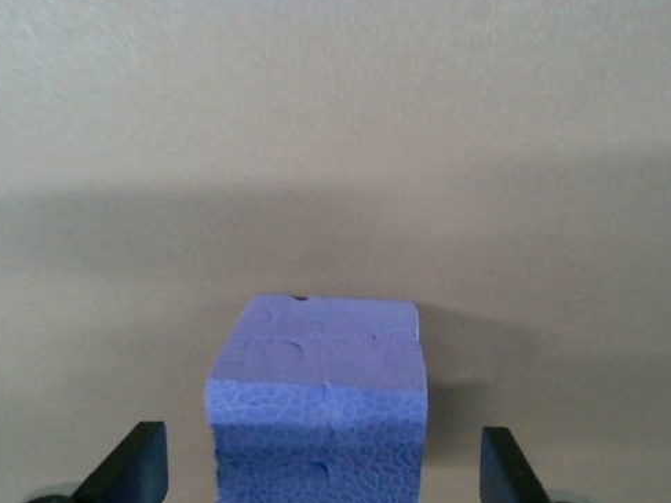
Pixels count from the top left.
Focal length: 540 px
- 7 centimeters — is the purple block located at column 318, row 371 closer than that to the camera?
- No.
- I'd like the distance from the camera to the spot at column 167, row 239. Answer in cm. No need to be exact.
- 19 centimeters.
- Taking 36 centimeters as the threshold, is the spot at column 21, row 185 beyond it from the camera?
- No.
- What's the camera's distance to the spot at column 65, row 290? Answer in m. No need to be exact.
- 0.20 meters.
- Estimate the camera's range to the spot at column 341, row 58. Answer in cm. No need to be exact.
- 17 centimeters.
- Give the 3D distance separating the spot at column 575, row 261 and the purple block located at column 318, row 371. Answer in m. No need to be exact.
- 0.10 meters.
